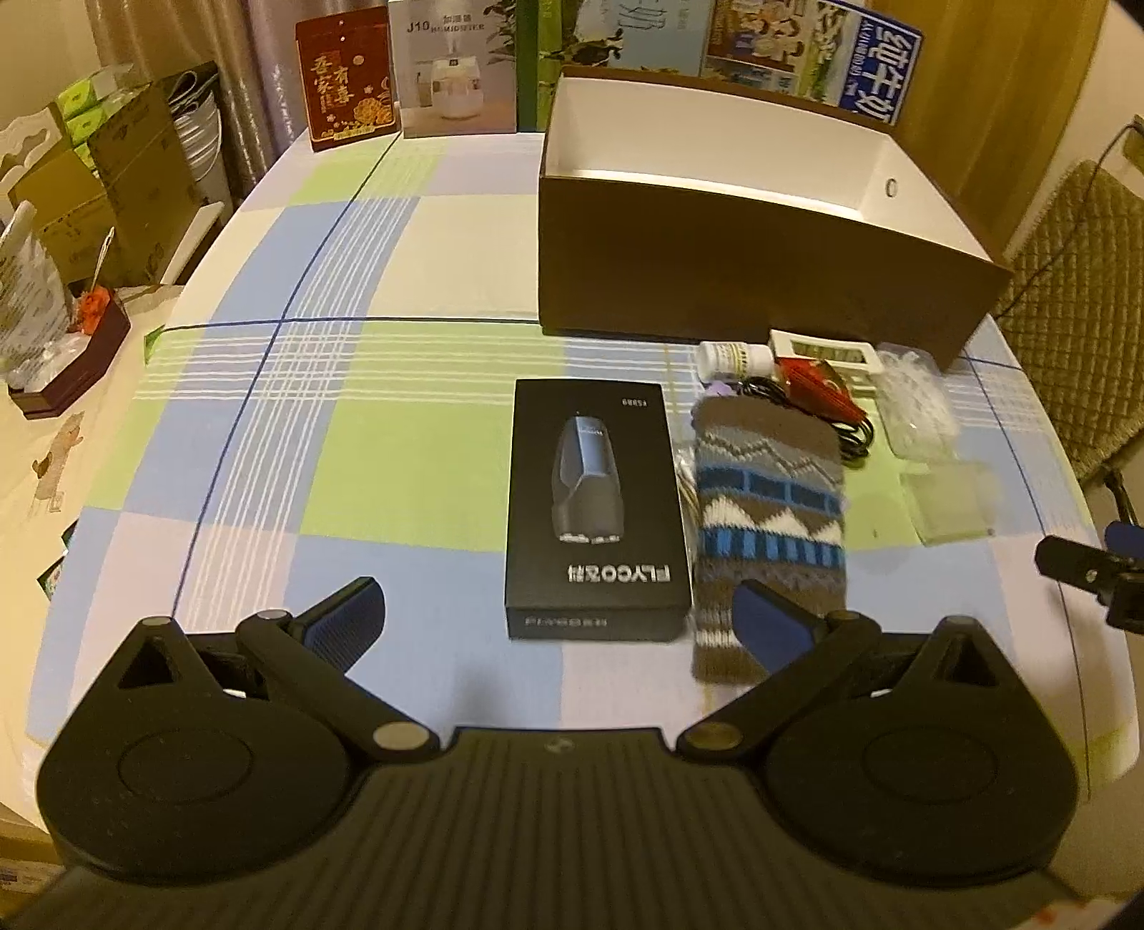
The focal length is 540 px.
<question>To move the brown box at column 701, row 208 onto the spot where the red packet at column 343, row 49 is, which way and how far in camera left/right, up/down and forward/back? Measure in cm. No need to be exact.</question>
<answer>left: 32 cm; up: 31 cm; forward: 16 cm</answer>
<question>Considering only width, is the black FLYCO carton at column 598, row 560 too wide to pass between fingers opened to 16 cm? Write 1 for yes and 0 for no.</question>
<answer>0</answer>
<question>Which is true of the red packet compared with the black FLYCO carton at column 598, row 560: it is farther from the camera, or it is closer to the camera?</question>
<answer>farther</answer>
